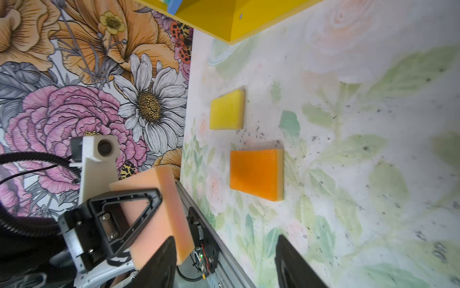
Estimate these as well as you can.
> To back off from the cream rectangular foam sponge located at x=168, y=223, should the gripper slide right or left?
right
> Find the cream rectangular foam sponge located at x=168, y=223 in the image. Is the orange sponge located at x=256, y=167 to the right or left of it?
right
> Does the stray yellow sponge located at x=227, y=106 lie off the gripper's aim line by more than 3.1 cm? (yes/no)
no
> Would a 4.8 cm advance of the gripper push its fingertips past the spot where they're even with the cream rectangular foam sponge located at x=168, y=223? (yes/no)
no
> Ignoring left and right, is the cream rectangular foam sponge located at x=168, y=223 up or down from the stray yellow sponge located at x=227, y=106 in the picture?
down
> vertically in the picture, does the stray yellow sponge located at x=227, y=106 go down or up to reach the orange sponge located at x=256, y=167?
down
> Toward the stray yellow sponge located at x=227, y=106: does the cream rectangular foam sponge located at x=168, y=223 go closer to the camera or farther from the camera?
farther
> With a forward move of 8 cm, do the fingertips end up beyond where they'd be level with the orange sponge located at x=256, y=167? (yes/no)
no
